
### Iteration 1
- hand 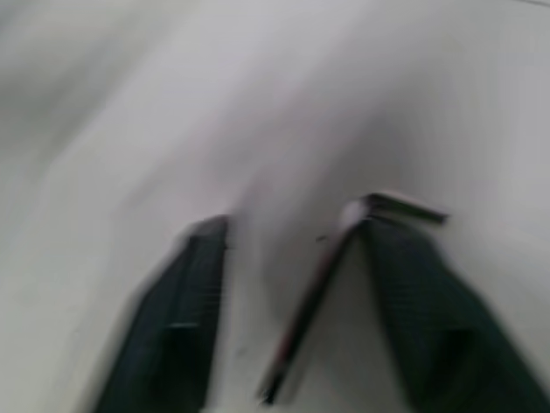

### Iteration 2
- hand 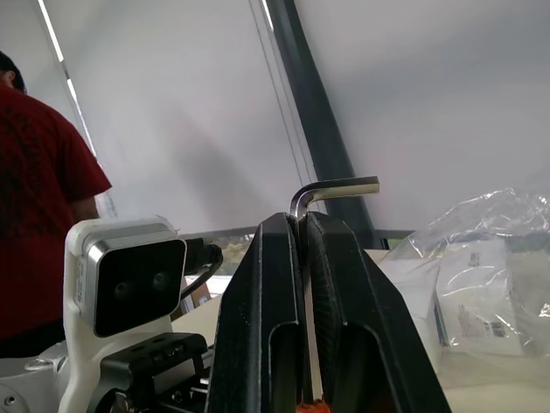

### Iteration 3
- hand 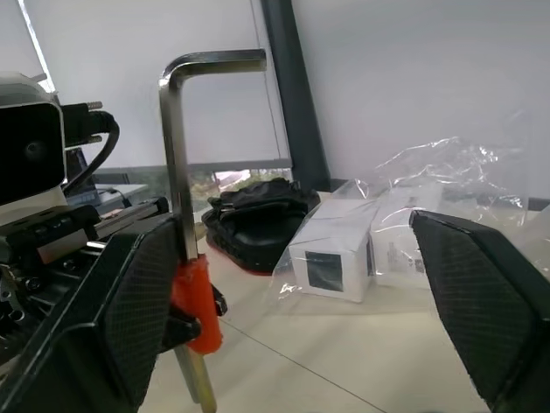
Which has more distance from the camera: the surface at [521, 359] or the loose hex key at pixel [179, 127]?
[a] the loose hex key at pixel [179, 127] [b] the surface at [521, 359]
[a]
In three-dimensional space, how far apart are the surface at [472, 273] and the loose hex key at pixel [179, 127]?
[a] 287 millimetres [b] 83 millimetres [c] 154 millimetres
[b]
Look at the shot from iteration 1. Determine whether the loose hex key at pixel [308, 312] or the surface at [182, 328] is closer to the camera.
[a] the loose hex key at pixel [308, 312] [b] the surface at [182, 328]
[b]
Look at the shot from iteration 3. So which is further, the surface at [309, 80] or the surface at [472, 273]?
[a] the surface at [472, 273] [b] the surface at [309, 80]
[b]
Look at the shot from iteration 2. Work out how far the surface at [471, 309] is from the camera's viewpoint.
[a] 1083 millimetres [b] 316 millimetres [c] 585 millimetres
[b]
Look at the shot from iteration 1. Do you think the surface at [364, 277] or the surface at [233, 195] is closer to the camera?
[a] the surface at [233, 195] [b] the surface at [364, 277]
[b]
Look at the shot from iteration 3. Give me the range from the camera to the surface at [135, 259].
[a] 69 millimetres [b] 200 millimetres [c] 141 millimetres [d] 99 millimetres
[a]
